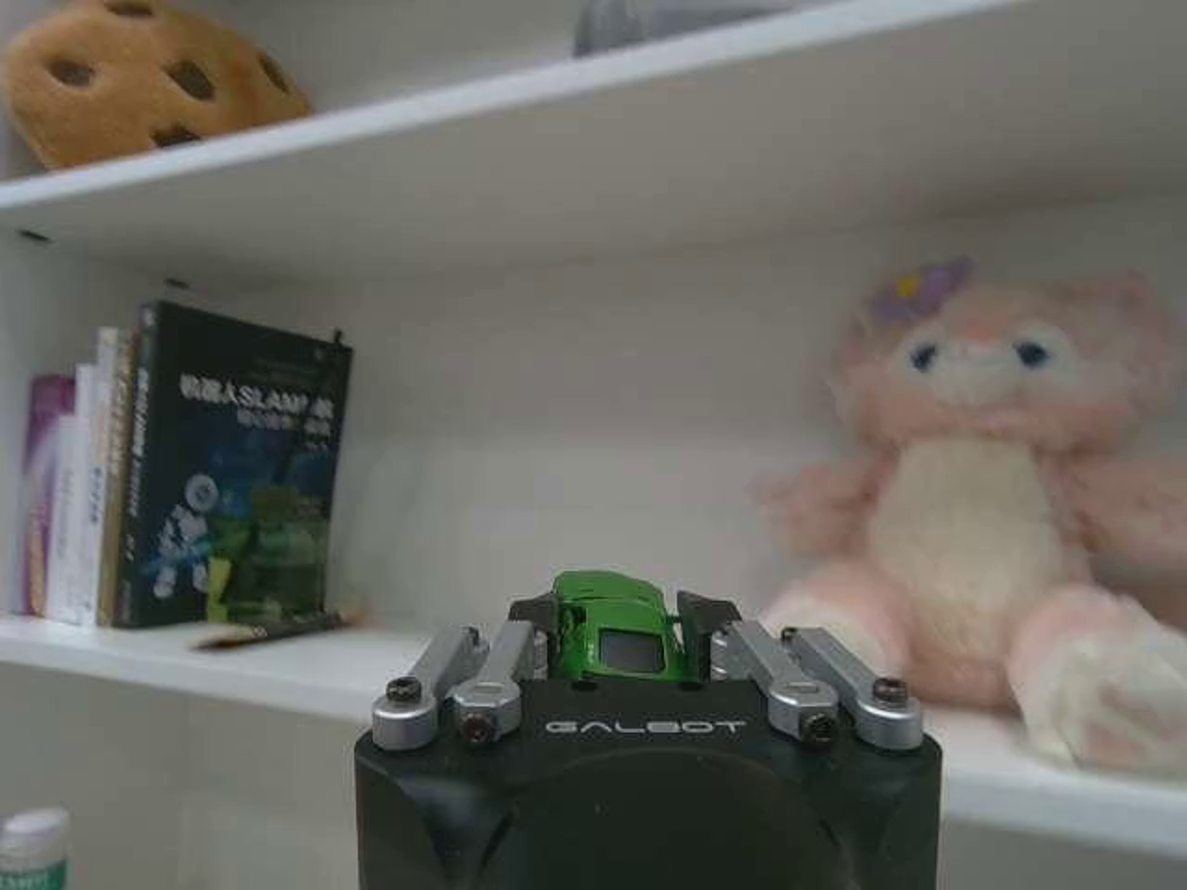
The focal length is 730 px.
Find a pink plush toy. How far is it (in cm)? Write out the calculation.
Location: (991, 397)
Edges: (975, 706), (981, 285)
Size in pixels = √((981 - 975)² + (706 - 285)²) = 421 px
Actual size ≈ 24.1 cm
Depth = focal length · actual size / size in pixels = 730 · 24.1 / 421 = 41.8 cm
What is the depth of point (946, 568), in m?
0.387
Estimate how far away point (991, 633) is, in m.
0.369
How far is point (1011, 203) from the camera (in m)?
0.499
